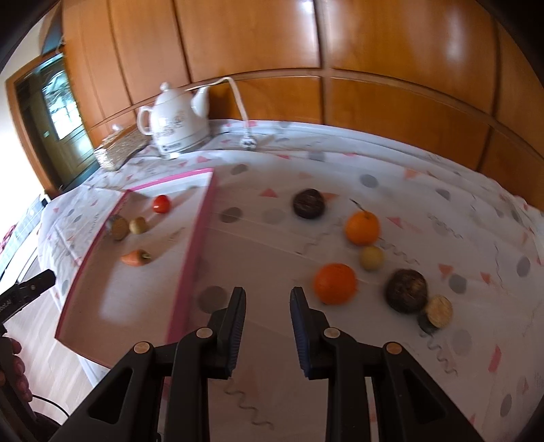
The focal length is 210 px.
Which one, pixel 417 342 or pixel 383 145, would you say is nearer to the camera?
pixel 417 342

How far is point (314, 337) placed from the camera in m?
0.076

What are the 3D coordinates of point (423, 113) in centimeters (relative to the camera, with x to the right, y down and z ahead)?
(30.5, -24.4, 26.9)

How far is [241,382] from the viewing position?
0.138 m

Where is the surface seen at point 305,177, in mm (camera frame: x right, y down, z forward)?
(59, -93, 311)

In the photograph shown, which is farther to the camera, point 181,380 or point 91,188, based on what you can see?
point 91,188

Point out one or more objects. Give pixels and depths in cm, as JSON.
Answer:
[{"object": "small yellowish fruit", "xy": [371, 257], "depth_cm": 18.9}]

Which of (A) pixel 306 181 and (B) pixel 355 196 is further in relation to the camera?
(A) pixel 306 181

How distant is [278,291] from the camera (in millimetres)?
193

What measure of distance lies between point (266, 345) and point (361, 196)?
23.1 cm

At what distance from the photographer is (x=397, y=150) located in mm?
335

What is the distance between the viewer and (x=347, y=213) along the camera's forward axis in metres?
0.254

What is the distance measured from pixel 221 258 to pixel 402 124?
1.372 ft

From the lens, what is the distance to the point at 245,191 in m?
0.302

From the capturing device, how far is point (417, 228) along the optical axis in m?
0.225

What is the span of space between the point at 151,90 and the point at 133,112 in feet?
0.621

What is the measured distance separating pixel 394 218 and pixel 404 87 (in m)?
0.277

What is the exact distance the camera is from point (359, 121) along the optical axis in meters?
0.359
